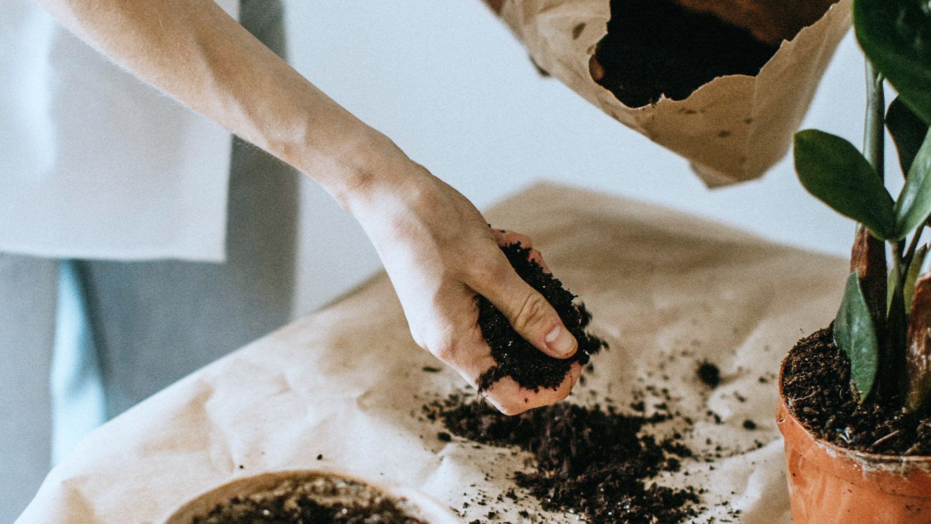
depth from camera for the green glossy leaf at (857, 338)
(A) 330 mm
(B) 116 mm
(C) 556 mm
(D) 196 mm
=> (C) 556 mm
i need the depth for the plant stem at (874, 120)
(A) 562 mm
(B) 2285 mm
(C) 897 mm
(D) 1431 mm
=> (A) 562 mm
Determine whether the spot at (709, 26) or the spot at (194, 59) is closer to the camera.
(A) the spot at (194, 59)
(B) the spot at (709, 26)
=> (A) the spot at (194, 59)
